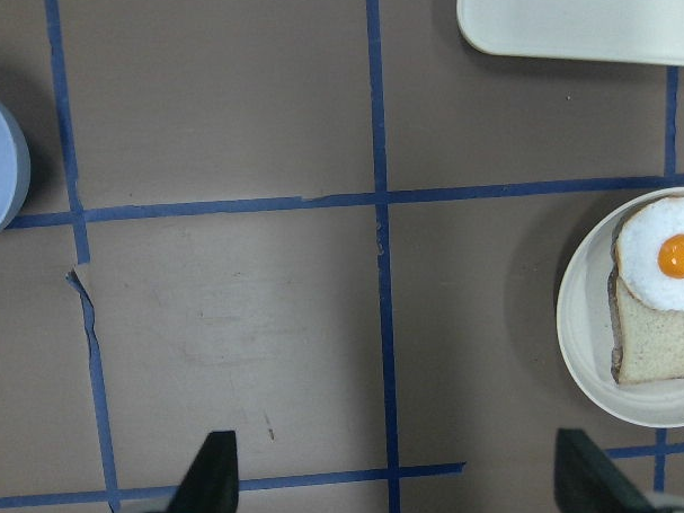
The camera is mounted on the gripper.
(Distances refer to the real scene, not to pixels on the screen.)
distance point (485,342) and point (135,25)
Answer:
around 14.7 inches
Find the depth of point (594,505).
Answer:
around 4.7 inches
What's the as-the-crow-flies distance from point (185,78) to point (181,297)?
Answer:
around 6.8 inches
Find the depth of point (135,25).
Answer:
around 15.6 inches
how far is point (398,143) from point (275,474) in real life
Answer:
around 11.7 inches
How much distance separates the camera from point (485,342)?
Answer:
around 17.4 inches
